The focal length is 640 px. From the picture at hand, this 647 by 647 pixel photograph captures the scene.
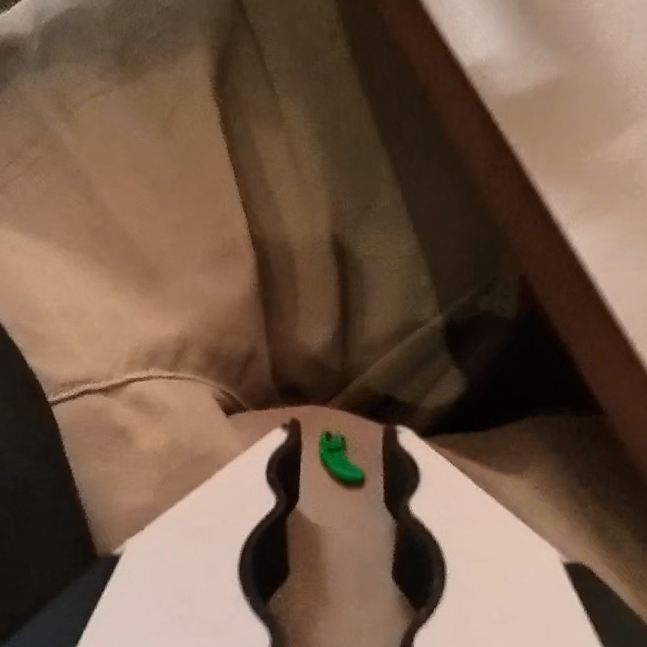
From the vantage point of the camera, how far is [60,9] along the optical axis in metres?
0.235

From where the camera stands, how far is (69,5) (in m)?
0.235

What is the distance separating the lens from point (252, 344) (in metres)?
0.191

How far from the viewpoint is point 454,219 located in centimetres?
19.4

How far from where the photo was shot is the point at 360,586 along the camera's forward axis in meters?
0.124

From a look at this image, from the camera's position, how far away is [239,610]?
0.078 m

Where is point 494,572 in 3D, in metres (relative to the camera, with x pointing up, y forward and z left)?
(-0.036, 0.084, -0.024)

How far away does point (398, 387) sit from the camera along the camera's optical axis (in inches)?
7.61

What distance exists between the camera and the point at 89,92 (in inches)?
8.27

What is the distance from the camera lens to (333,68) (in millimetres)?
209
